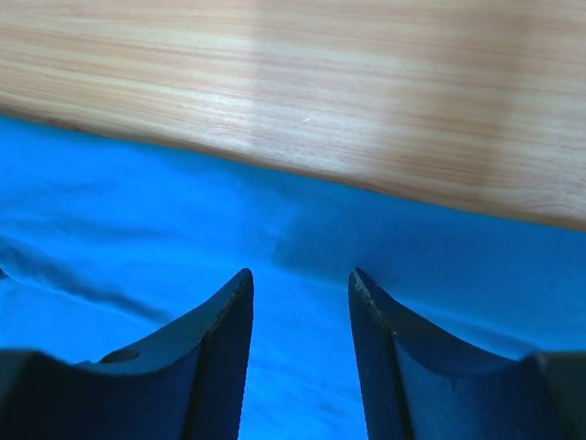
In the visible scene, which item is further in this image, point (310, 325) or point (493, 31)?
point (310, 325)

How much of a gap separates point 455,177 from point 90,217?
0.578ft

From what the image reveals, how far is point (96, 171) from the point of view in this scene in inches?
7.86

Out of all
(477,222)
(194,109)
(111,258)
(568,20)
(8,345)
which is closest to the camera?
(568,20)

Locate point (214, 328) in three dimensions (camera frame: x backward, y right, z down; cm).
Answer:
(-9.0, -1.7, 2.4)

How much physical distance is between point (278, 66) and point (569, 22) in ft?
0.299

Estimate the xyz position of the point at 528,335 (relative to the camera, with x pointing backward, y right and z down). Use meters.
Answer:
(-0.147, 0.086, 0.042)

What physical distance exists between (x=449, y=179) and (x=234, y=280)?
0.262 feet

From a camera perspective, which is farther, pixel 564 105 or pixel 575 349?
pixel 575 349

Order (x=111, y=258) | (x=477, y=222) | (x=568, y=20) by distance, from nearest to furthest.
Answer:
(x=568, y=20) → (x=477, y=222) → (x=111, y=258)

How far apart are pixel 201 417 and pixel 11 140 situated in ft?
0.673

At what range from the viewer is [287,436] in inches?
8.59

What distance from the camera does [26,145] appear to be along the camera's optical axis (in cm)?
21.0

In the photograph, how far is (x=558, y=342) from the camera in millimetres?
143

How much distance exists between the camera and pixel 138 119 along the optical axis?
0.184 metres

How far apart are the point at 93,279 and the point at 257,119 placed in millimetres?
139

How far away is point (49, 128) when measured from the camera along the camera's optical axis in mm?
202

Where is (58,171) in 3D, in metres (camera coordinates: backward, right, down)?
(-0.209, -0.118, -0.024)

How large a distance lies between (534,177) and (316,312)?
100 millimetres

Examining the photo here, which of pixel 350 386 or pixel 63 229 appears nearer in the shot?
pixel 350 386

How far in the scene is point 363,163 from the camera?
151mm

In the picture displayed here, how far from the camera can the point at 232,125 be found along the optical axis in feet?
0.546

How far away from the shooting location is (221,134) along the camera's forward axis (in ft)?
0.558
